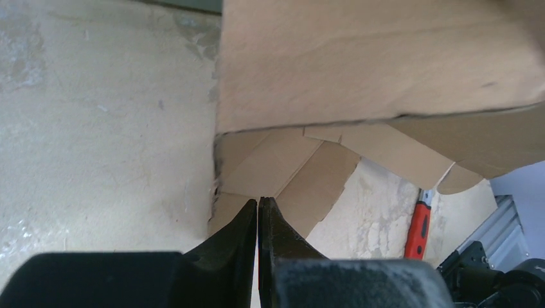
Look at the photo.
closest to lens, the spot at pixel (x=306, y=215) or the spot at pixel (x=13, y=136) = the spot at pixel (x=13, y=136)
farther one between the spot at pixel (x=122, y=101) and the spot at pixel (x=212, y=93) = the spot at pixel (x=212, y=93)
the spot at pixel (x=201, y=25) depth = 325 millimetres
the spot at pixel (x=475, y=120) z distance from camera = 318 millimetres
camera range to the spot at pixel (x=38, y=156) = 233 millimetres
